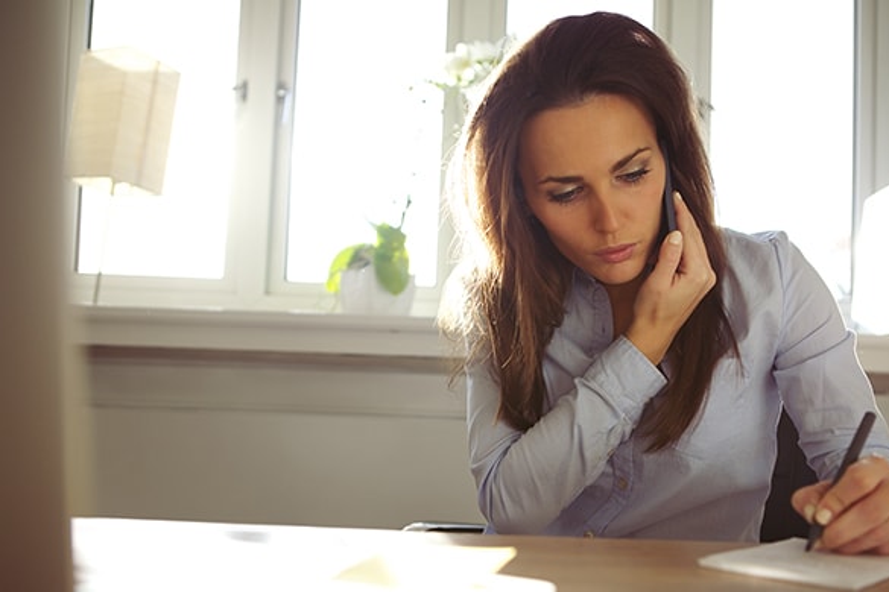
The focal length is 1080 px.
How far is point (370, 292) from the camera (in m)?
2.131
